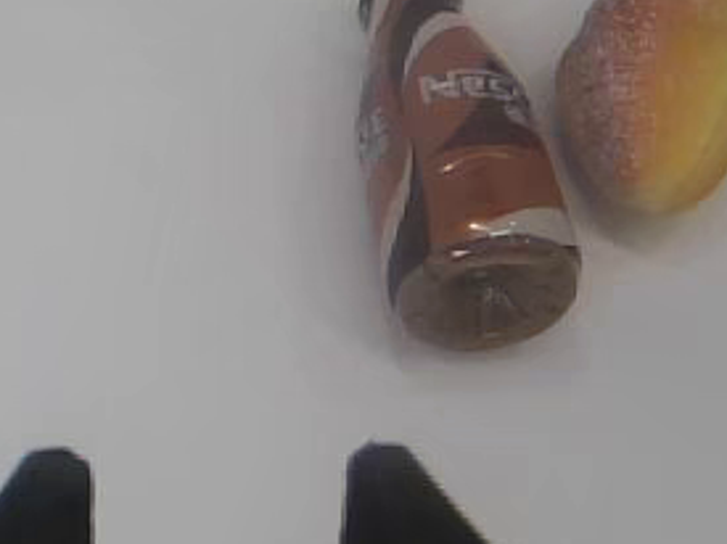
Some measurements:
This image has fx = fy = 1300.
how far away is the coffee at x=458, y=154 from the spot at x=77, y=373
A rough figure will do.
14 cm
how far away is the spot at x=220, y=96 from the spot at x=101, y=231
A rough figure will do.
8 cm
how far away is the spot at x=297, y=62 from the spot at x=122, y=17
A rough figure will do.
7 cm
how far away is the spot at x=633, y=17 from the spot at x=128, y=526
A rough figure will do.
23 cm
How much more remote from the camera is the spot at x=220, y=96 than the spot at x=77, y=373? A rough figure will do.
8 cm
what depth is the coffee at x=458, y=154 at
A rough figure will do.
39 cm
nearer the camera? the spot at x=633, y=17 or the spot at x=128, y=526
The spot at x=128, y=526
